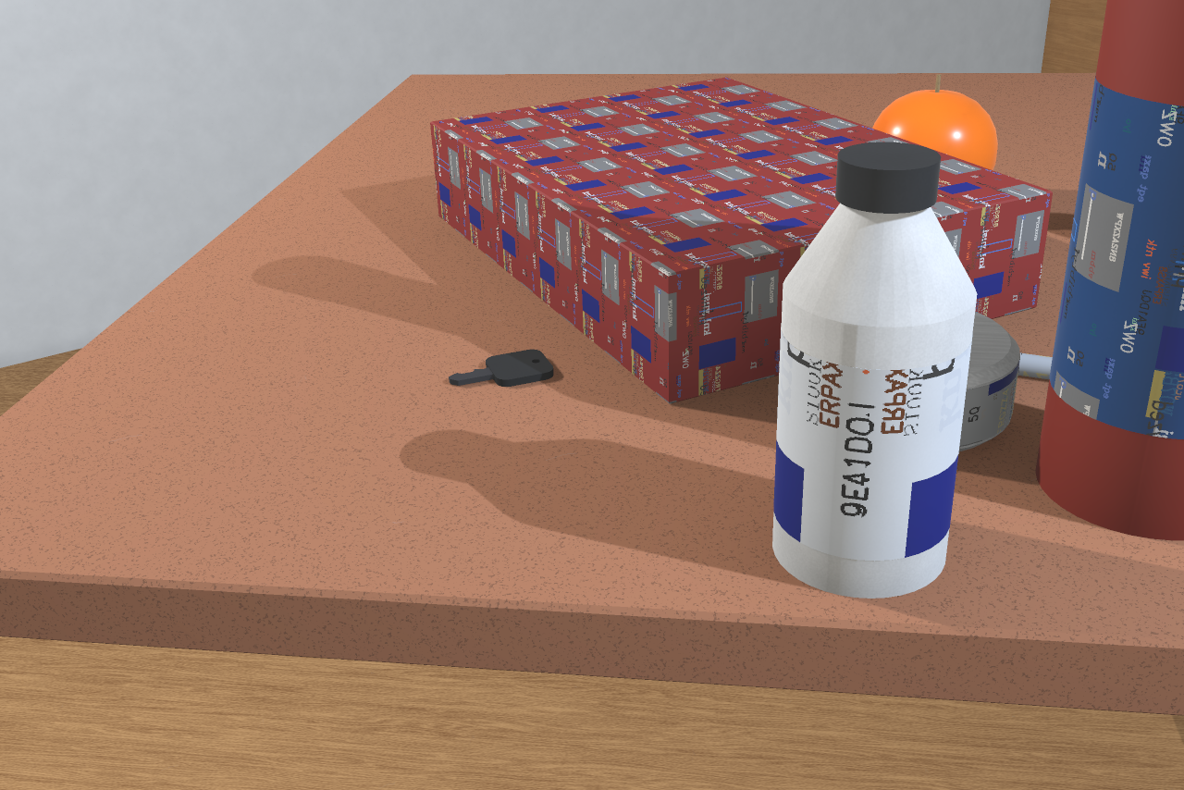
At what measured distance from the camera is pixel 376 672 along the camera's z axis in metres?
1.83

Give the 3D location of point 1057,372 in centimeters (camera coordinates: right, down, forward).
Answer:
(16.7, -0.8, 43.9)

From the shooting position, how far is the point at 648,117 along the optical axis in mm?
727

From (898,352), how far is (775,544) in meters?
0.09

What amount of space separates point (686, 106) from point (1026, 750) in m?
1.22

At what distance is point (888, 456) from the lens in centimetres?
37.7

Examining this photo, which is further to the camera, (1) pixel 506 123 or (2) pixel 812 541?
(1) pixel 506 123

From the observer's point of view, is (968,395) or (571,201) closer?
(968,395)

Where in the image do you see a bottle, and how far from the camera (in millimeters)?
(872,383), 367 millimeters

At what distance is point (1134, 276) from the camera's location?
394 mm

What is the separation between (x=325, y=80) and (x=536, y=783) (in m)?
1.98

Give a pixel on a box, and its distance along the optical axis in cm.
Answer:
(696,219), 56.1 cm

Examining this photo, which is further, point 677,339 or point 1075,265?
point 677,339

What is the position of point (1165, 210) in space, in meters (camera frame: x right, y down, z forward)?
(0.178, -0.057, 0.380)

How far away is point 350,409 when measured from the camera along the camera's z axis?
1.756ft

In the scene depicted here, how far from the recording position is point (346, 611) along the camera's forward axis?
417mm

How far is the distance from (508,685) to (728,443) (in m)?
1.37

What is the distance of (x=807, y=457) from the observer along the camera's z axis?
1.279 feet

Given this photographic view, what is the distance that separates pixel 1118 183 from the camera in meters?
0.39
